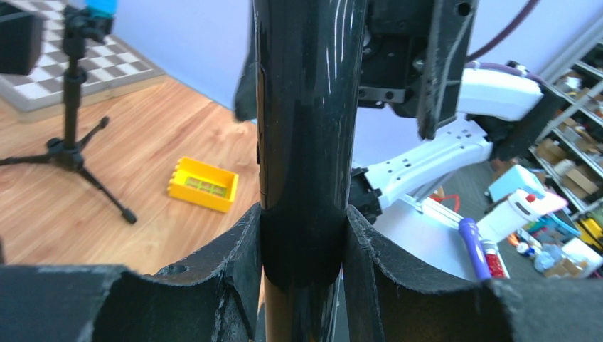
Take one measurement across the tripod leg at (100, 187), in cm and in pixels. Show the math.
Physical size ≈ 10.4 cm
Edges: (81, 168), (134, 221)
Size in pixels = sqrt((134 - 81)^2 + (221 - 168)^2) = 75 px
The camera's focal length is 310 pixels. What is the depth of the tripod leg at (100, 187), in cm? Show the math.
Depth = focal length * physical size / size in pixels = 310 * 10.4 / 75 = 43.0 cm
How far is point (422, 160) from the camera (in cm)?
48.6
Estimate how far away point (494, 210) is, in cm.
85.9
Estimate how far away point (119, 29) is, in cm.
73.9
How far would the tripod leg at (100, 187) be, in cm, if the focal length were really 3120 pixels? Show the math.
Depth = focal length * physical size / size in pixels = 3120 * 10.4 / 75 = 432.6 cm
